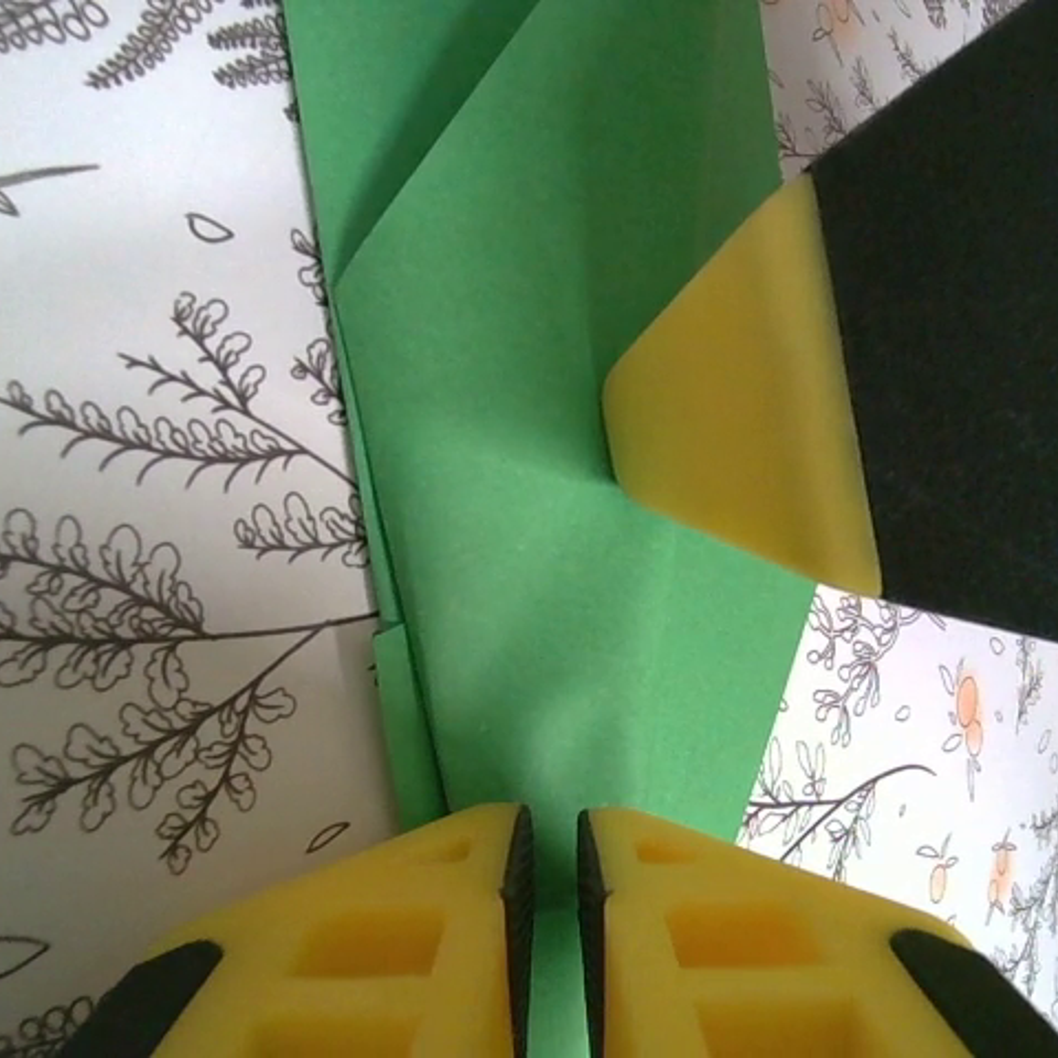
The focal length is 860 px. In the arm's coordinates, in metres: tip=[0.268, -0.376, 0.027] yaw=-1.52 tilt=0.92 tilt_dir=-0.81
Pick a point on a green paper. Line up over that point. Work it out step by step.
Green paper: at (490, 486)
Going straight down, the gripper lands at: (490, 828)
Offset right in the image ≈ -0.003 m
Offset up in the image ≈ 0.040 m
Image right, in the arm's axes = (cos(yaw), sin(yaw)) = (cos(-1.52), sin(-1.52)) = (0.051, -0.999)
Image up, in the arm's axes = (-sin(yaw), cos(yaw)) = (0.999, 0.051)
Move = offset right × image right + offset up × image up = -0.003 × (0.051, -0.999) + 0.040 × (0.999, 0.051) = (0.040, 0.005) m
Goal = tip + move = (0.268, -0.376) + (0.040, 0.005) = (0.308, -0.371) m
Distance to move = √(0.040² + 0.005²) = 0.040 m
Lined up before moving (within 0.02 m)? 0.040 ≥ 0.02, so no
